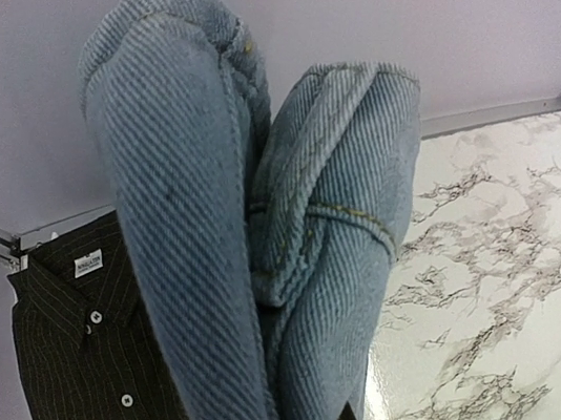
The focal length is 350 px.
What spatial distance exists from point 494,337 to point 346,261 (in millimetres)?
328

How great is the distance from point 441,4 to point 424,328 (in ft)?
0.963

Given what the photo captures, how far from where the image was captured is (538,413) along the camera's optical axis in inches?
10.20

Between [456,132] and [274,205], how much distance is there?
39.6cm

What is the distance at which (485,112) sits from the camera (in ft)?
1.314

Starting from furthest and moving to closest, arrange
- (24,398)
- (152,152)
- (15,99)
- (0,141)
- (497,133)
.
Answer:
(497,133), (24,398), (0,141), (15,99), (152,152)

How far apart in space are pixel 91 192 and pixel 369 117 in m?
0.363

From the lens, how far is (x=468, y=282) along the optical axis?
0.322 m

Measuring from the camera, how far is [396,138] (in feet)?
0.242

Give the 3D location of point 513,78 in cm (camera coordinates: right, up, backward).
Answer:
(28.5, 16.5, -35.1)

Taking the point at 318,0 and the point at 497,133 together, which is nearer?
the point at 318,0

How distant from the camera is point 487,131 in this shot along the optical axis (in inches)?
15.33

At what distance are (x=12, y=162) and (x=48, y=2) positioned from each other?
0.177 m

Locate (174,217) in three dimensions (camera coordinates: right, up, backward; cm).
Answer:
(-1.6, -0.1, -5.2)

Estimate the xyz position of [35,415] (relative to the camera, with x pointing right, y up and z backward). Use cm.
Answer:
(-26.5, -21.6, -27.2)

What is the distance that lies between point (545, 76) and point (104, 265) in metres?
0.570

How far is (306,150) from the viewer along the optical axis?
0.072 m

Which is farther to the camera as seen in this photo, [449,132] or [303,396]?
[449,132]

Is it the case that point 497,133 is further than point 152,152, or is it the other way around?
point 497,133

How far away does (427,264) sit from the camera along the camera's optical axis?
1.093ft

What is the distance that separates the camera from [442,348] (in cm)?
30.0

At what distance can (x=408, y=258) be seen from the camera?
336 millimetres

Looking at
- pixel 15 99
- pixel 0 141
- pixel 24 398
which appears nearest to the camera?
pixel 15 99
